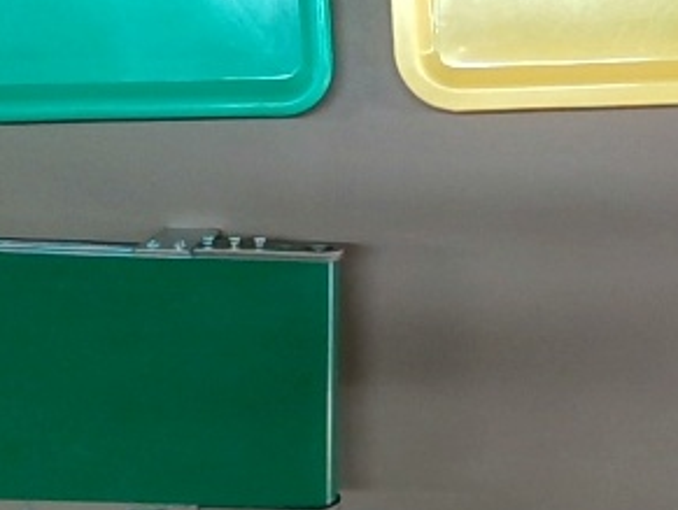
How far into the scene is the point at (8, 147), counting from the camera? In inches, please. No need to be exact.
24 in
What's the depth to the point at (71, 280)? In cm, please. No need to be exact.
54 cm
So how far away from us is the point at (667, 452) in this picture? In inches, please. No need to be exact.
23 in
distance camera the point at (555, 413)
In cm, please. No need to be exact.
58 cm
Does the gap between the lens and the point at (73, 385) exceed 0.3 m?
Yes
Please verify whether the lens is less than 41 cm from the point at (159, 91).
No
